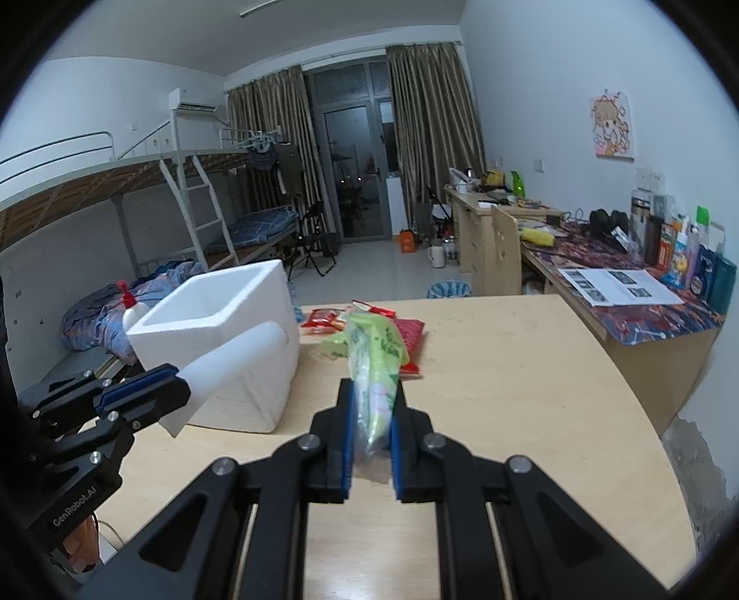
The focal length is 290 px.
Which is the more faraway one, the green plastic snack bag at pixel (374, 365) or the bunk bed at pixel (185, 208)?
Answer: The bunk bed.
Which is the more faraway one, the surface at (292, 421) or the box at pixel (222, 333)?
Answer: The surface at (292, 421).
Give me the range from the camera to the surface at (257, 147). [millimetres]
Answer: 2415 mm.
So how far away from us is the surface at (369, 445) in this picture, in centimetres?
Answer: 9.1 cm.
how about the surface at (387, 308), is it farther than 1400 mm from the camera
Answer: No.
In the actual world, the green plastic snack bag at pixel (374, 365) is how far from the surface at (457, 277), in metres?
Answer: 2.511 m.
